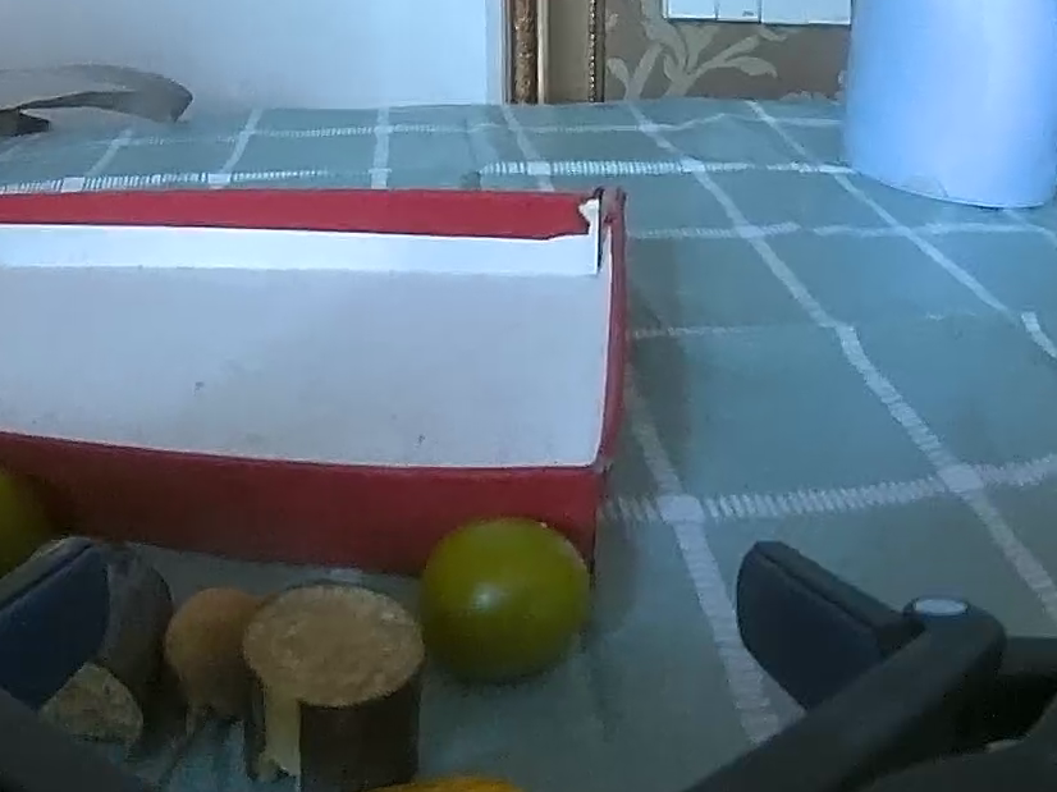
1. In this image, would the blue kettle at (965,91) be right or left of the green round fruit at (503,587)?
Right
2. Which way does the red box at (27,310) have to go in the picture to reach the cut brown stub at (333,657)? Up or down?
Down
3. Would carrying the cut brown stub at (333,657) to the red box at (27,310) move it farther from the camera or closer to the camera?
Farther
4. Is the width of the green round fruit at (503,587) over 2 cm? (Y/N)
Y
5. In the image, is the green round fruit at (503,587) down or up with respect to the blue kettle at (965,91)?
Down
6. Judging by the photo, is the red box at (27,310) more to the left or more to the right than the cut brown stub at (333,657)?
Left
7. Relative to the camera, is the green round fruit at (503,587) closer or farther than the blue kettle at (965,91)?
Closer
